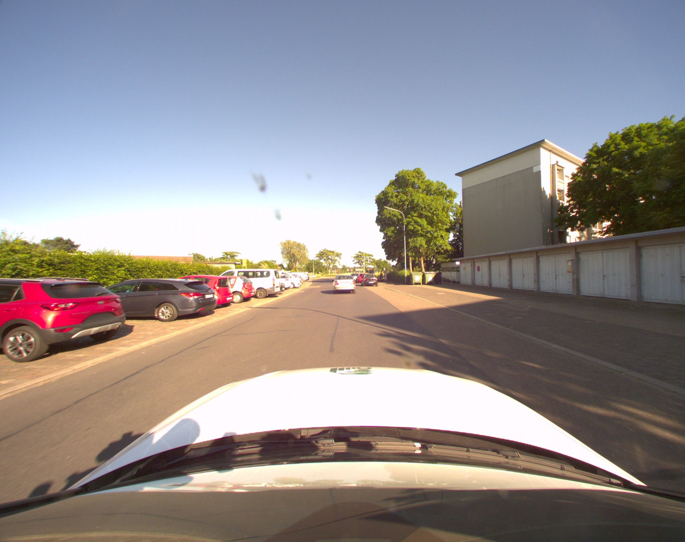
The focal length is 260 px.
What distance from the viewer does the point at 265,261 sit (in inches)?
2061

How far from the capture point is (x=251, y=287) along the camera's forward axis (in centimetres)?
1494

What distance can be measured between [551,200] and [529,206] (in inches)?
102

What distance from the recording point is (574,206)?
27.0 m

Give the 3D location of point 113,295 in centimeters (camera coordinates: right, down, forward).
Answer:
(-551, 60, 603)

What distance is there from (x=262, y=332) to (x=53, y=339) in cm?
384

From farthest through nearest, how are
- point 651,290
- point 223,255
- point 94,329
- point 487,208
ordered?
point 223,255, point 487,208, point 651,290, point 94,329

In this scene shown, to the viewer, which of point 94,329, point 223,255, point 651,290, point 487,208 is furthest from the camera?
point 223,255

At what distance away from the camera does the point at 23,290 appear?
4961mm

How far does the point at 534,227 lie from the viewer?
103 ft

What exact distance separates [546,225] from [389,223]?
18.6 m

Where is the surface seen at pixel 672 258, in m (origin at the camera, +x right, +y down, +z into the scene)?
(12.32, -0.39, 9.70)

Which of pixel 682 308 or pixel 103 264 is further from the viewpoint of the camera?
pixel 103 264

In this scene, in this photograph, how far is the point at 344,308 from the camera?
10.9m

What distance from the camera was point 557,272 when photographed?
15.1m

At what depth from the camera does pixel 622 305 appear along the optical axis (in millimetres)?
10115

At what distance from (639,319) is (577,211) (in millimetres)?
26424

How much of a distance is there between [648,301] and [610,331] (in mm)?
7512

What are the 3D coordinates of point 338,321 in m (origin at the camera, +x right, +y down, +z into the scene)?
(-0.27, 1.59, 7.91)

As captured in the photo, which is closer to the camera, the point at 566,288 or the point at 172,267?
the point at 566,288

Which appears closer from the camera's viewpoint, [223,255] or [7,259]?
[7,259]

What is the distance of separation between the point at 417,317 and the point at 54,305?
874cm

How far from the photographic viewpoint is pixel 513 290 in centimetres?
1788
